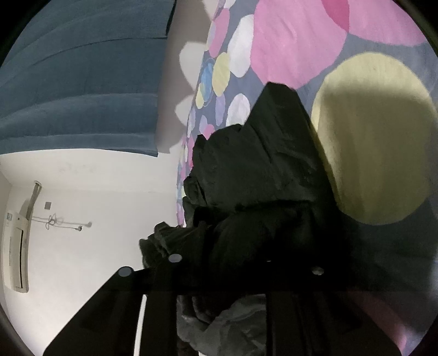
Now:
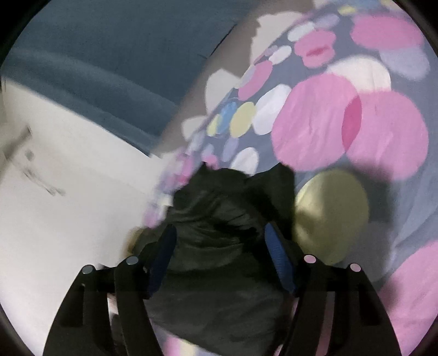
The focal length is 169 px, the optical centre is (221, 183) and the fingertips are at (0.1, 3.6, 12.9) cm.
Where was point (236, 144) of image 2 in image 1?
[224, 100]
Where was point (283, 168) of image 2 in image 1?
[275, 86]
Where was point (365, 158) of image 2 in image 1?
[377, 25]
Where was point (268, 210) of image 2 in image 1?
[278, 148]
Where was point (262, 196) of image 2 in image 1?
[262, 132]
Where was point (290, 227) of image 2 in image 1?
[321, 161]
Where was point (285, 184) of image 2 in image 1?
[283, 105]
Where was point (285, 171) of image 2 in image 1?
[278, 89]
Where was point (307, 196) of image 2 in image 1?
[325, 108]
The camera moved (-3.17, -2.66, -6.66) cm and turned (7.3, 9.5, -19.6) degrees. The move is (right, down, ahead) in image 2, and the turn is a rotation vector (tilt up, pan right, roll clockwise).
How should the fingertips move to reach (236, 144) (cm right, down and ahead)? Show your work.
Match in image 1: (224, 100)
Lens distortion: too large to triangulate
Depth by eye ≈ 36.5 cm
Right of the camera ≈ 3.4 cm
Down from the camera ≈ -8.7 cm
From the fingertips = (right, down, depth) - fingertips = (3.4, -8.7, 36.5) - (0.1, 3.6, 12.9) = (3.3, -12.3, 23.6) cm
Is that point where the fingertips would close? no
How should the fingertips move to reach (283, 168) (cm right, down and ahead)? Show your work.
Match in image 1: (275, 86)
Lens distortion: too large to triangulate
Depth by eye ≈ 20.2 cm
Right of the camera ≈ 7.8 cm
Down from the camera ≈ -1.9 cm
From the fingertips = (right, down, depth) - fingertips = (7.8, -1.9, 20.2) - (0.1, 3.6, 12.9) = (7.7, -5.5, 7.3) cm
Is that point where the fingertips would close? no
